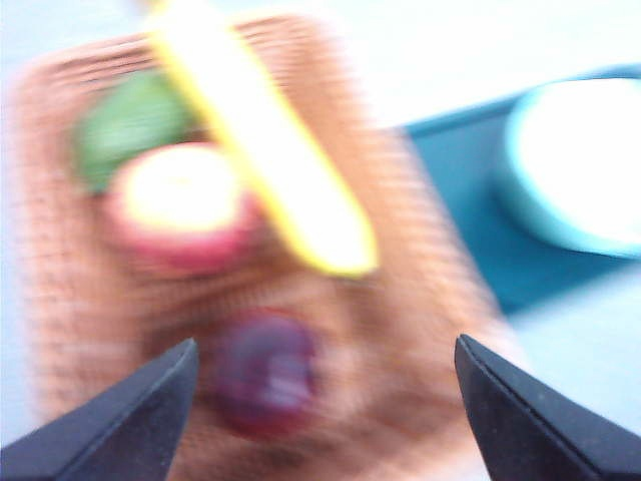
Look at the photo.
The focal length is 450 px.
To reach the green fruit at pixel [143, 115], the dark tray at pixel [524, 270] would have to move horizontally in the image, toward the left.
If the robot picked up the basket at pixel [101, 318], it would carry it to the dark tray at pixel [524, 270] by moving it to the right in the frame.
In this shot, the vertical image direction of the green fruit at pixel [143, 115] with respect to the dark tray at pixel [524, 270] is up.
